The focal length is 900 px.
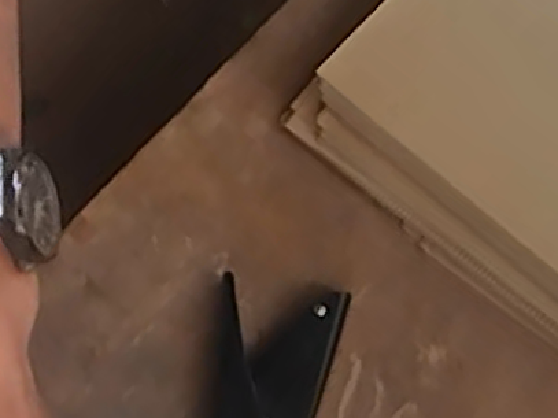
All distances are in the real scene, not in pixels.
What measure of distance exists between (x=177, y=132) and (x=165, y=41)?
879 millimetres

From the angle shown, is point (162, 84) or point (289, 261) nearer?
point (289, 261)

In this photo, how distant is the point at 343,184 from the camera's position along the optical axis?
1.856ft

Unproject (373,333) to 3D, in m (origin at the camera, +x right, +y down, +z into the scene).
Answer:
(0.056, 0.074, 0.535)

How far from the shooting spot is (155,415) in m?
0.51

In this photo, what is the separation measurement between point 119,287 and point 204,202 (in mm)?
75

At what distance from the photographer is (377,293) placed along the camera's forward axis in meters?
0.54

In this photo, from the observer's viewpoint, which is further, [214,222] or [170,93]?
[170,93]

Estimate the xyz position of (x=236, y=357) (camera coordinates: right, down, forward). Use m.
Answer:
(-0.024, 0.084, 0.509)

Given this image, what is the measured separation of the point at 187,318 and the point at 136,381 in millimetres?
46

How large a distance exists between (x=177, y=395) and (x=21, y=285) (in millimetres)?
228

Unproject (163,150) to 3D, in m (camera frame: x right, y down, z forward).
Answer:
(-0.073, -0.037, 0.566)

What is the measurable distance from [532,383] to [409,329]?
0.252ft

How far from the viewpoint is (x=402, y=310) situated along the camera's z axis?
0.54 metres

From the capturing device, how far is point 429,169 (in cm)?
52.2

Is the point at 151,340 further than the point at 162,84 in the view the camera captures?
No

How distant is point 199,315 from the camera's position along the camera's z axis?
20.78 inches

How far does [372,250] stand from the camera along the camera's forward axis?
0.55 m

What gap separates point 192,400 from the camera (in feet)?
1.68

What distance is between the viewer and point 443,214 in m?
0.53

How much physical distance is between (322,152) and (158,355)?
16.0 cm
